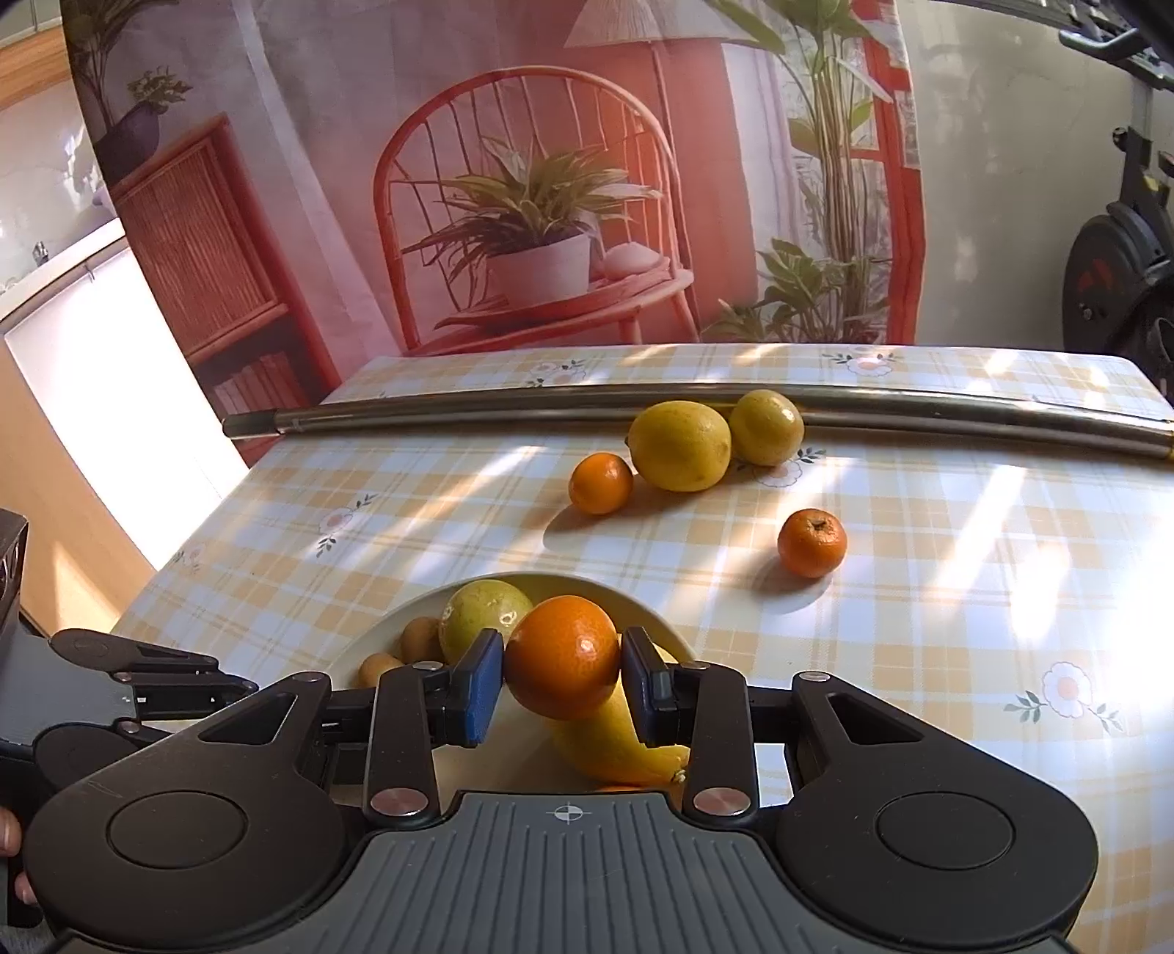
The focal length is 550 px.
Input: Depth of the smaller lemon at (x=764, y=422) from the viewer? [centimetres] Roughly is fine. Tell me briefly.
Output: Roughly 31 centimeters from the viewpoint.
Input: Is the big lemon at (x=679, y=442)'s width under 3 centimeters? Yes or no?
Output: No
